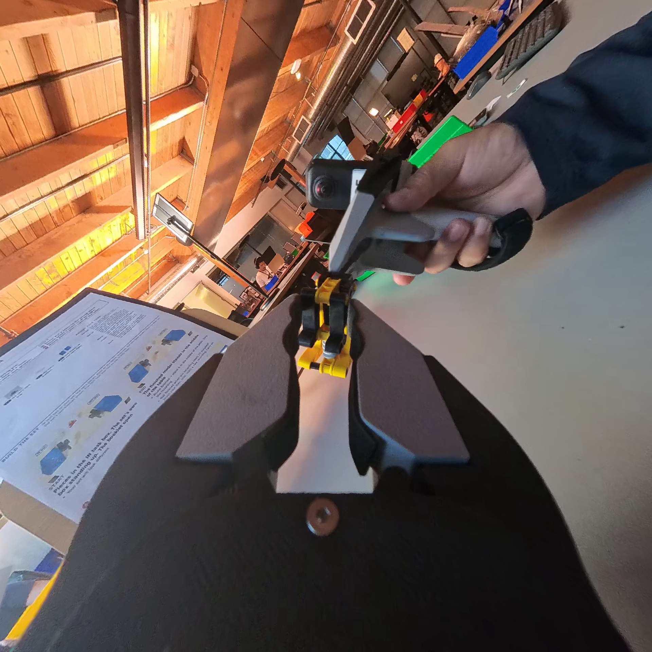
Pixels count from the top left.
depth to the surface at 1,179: 2559 millimetres
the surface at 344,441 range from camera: 292 millimetres
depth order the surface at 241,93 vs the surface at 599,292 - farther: The surface at 241,93
